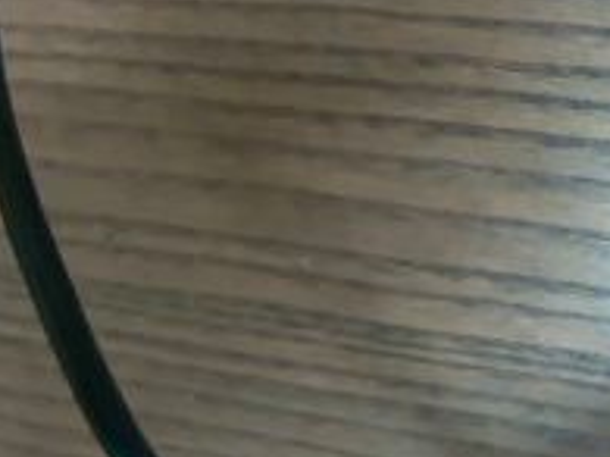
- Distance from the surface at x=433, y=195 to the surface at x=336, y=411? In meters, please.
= 0.040
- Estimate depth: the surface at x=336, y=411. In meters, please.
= 0.173
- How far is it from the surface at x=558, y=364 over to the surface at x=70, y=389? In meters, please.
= 0.086
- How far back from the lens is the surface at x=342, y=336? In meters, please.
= 0.173
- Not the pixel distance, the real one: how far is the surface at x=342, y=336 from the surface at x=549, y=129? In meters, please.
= 0.049
